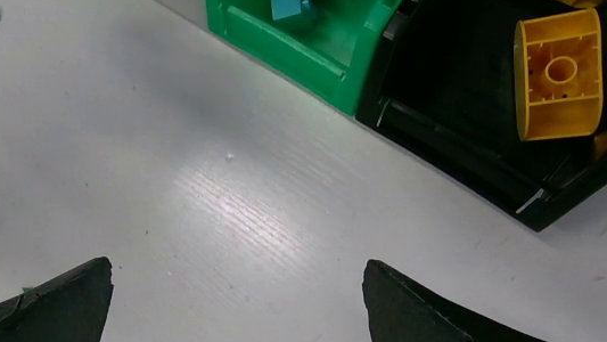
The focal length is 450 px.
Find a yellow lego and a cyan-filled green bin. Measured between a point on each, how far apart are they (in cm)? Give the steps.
Yellow lego: pixel (558, 73), depth ≈ 22.3 cm
Cyan-filled green bin: pixel (288, 39), depth ≈ 27.1 cm
Offset in the image plane ≈ 13.7 cm
Depth offset = 27.1 - 22.3 = 4.8 cm
Total distance = √(offset in the image plane² + depth offset²) = √(13.7² + 4.8²) = 14.5 cm
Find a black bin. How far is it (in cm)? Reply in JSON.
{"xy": [448, 113], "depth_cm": 27.6}
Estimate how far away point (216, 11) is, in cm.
29.1
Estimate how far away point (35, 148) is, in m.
0.429
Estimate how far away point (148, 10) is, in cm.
36.8
